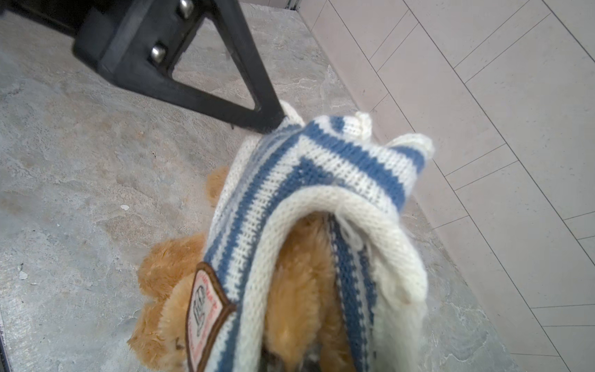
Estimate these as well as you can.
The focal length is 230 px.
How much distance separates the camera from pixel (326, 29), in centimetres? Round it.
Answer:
72 centimetres
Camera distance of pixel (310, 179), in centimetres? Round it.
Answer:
9 centimetres
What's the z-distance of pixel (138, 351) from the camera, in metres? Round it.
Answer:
0.23 metres
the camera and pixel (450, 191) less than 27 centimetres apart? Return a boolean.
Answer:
false
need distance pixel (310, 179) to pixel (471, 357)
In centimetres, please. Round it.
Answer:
61 centimetres
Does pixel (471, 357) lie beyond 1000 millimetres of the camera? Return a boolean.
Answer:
false
